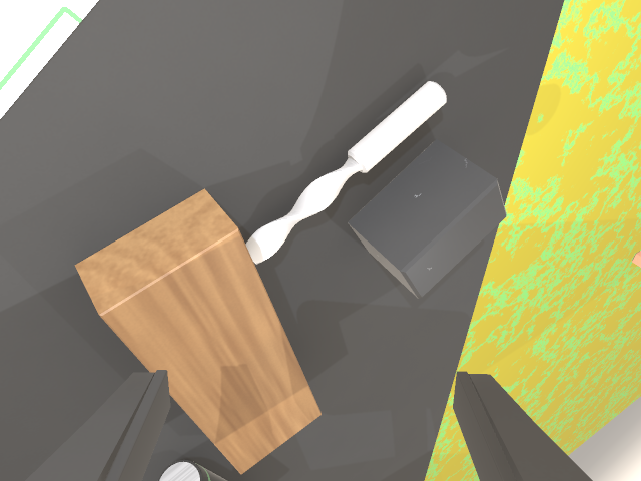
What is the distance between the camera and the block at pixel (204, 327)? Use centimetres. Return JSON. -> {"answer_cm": 16.0}
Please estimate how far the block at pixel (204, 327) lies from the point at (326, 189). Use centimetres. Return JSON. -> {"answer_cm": 5.7}
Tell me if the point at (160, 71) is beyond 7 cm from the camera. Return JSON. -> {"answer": true}
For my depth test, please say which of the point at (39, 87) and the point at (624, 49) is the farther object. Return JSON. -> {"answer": "point at (624, 49)"}
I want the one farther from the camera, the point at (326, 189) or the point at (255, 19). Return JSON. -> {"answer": "point at (326, 189)"}
